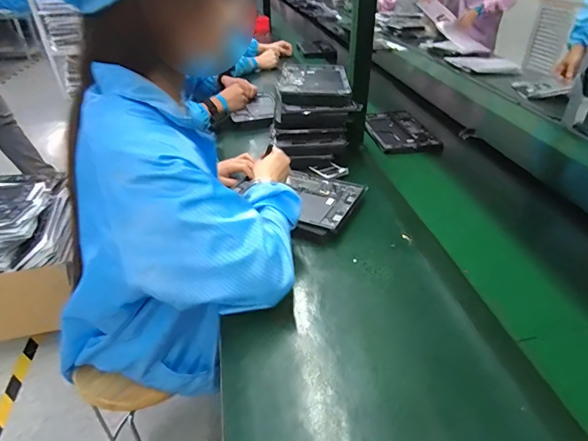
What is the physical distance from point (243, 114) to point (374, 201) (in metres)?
0.576

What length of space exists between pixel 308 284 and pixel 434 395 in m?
0.239

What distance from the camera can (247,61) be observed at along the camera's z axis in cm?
165.6

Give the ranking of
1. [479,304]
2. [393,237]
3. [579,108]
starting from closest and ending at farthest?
1. [479,304]
2. [393,237]
3. [579,108]

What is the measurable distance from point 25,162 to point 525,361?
2495 mm

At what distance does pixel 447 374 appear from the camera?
0.496 m

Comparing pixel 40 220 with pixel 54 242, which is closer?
pixel 54 242

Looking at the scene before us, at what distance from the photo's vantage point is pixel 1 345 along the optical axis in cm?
144.3

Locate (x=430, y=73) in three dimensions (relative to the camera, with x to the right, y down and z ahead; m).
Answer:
(0.751, -0.810, 2.129)

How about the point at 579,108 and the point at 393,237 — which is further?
the point at 579,108

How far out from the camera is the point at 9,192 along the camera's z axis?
1579mm

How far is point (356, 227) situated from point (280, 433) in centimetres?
39.4

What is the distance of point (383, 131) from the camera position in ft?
3.719

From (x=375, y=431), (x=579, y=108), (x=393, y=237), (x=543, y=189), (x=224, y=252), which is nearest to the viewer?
(x=375, y=431)

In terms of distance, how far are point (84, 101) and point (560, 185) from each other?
1665 mm

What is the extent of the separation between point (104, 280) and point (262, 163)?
1.111ft

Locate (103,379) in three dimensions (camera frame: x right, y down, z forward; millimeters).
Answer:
(-381, 319, 809)

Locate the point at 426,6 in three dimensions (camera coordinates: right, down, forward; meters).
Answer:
(0.742, -1.197, 2.170)

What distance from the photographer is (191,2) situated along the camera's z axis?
516 mm

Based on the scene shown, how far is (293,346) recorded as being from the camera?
530 millimetres

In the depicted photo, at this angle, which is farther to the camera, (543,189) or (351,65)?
(543,189)

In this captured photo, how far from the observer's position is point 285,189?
65.9 cm

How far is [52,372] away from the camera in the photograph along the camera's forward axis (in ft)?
4.245
